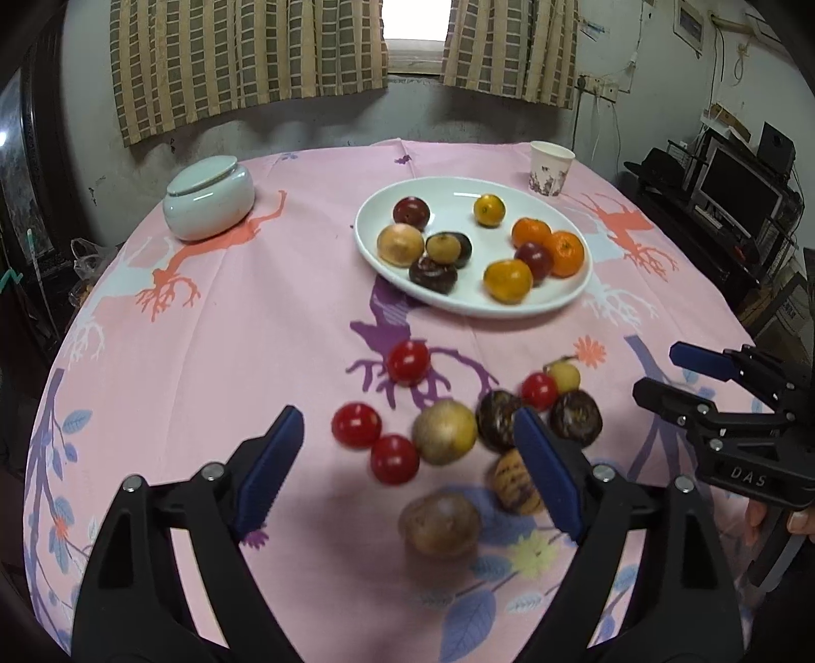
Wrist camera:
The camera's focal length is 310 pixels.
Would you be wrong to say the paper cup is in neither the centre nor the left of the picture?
no
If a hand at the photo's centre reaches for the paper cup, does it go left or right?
right
